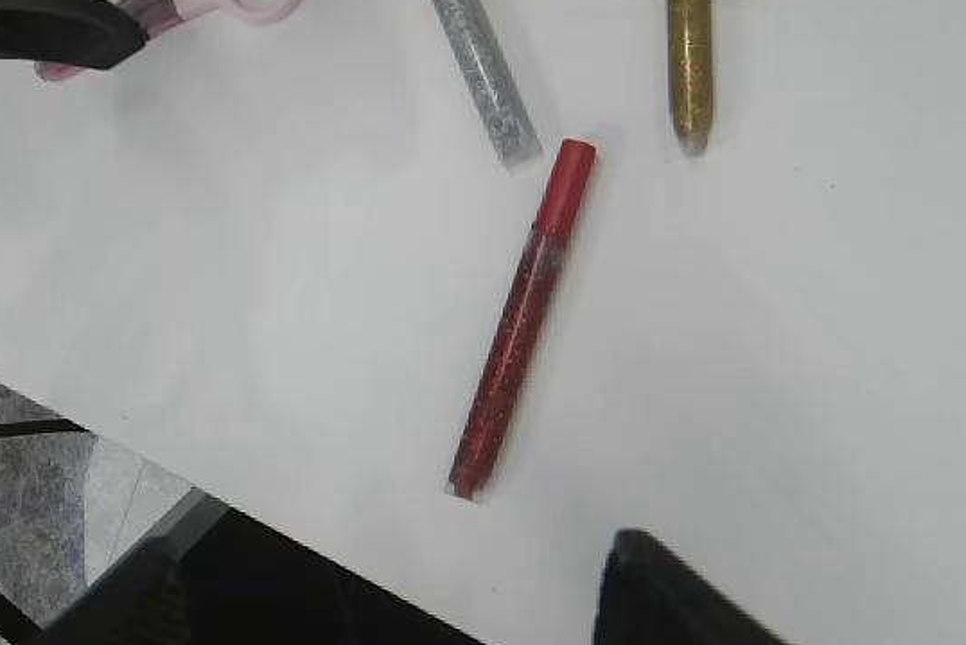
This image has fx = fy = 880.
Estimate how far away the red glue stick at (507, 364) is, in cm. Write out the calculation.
Actual span ≈ 12.9 cm
Edge pixels: (463, 497), (582, 142)
Apparent span = √((582 - 463)² + (497 - 142)²) = 374 px
Depth = focal length × actual span / apparent span = 880 × 12.9 / 374 = 30.4 cm
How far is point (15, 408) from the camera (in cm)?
128.4
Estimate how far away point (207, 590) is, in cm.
63.8
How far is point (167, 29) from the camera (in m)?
0.36
